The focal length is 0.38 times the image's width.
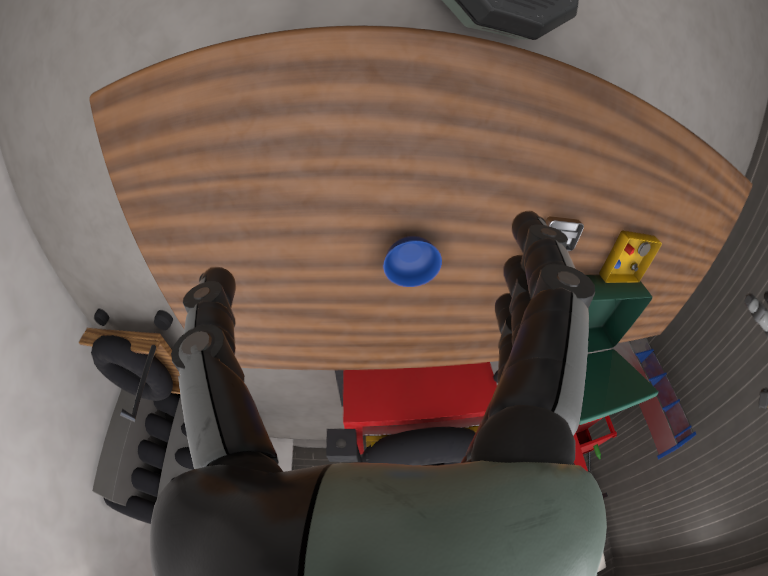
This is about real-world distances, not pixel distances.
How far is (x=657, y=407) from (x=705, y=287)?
1299mm

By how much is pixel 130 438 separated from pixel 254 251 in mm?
2819

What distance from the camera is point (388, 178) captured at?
0.385 m

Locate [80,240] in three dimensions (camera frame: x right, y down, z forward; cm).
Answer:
(-200.1, -31.3, 118.4)

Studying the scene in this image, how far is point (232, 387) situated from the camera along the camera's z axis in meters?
0.073

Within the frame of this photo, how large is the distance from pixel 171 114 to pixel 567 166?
0.585m

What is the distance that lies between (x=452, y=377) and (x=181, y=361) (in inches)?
74.99

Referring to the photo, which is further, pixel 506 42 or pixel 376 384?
pixel 376 384

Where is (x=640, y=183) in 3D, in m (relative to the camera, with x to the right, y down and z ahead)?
(0.485, -0.197, 0.383)

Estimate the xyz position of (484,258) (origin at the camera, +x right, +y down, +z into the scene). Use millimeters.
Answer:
(176, -52, 494)

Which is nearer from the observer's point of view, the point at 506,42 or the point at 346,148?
the point at 346,148

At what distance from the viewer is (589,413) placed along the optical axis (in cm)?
43.9

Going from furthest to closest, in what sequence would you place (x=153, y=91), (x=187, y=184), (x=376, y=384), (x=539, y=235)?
(x=376, y=384) → (x=187, y=184) → (x=153, y=91) → (x=539, y=235)

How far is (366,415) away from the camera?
1.619 metres

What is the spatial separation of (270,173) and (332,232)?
13.0 centimetres

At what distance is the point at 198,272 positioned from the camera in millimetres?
469

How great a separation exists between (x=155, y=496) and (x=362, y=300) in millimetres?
3075

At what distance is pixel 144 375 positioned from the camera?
1235mm

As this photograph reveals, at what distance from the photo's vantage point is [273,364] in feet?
2.242

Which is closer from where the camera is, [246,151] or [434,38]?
[434,38]

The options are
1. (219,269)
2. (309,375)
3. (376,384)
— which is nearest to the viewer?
(219,269)

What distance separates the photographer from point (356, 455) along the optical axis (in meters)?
1.531

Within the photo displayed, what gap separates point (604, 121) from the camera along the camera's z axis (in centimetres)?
31.3
